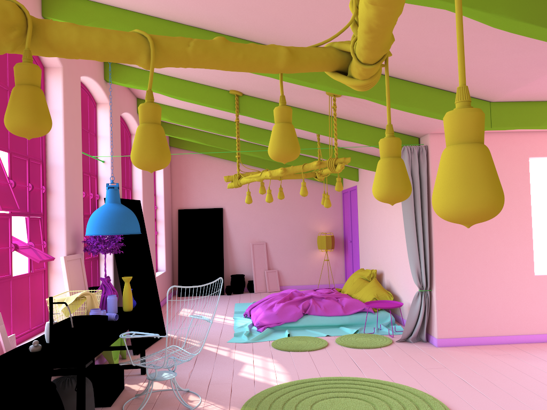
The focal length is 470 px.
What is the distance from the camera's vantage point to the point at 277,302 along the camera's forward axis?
811cm

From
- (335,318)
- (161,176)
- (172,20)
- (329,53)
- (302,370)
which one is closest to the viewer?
(329,53)

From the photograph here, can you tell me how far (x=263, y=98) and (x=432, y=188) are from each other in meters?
2.67

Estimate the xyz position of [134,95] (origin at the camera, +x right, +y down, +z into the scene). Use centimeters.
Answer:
(-249, -206, 846)

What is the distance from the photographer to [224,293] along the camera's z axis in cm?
1209

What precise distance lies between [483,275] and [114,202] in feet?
16.2

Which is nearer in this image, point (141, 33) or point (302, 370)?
point (141, 33)

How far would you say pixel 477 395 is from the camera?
4.65 m

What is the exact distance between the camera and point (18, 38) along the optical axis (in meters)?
1.13

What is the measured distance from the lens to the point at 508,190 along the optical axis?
259 inches

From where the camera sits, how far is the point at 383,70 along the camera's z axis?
470 centimetres

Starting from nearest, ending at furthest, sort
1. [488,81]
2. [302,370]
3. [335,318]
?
[488,81] → [302,370] → [335,318]

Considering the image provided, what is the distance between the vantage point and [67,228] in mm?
5135

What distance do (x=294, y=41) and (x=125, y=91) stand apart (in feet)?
14.1

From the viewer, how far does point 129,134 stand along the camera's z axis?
29.0 feet

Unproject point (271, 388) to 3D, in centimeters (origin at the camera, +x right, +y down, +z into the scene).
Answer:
(-2, 184, 487)

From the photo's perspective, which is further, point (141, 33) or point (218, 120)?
point (218, 120)

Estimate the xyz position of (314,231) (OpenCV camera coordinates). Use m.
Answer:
(1.08, 0.57, 12.47)

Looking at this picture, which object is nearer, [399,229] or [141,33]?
[141,33]

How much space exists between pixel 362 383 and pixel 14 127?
15.2 feet

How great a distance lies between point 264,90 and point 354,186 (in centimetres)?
525

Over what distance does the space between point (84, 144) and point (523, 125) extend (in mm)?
5348

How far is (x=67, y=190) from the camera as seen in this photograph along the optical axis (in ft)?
16.9
